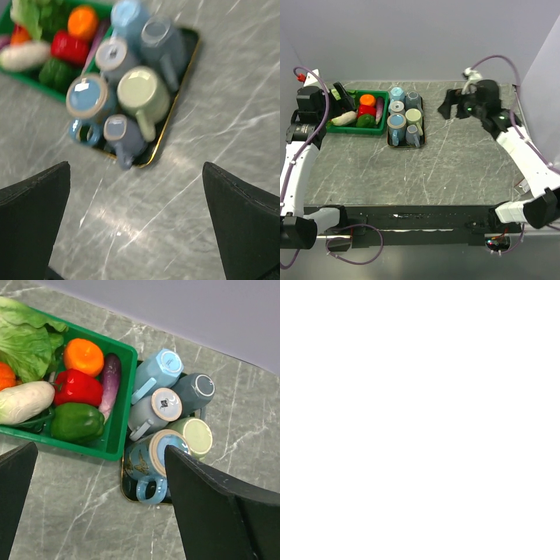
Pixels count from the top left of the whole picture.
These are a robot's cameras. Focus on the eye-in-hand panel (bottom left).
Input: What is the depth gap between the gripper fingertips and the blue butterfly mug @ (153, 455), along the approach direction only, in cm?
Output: Something like 11.3 centimetres.
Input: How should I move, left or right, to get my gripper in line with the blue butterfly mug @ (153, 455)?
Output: Right for the blue butterfly mug @ (153, 455).
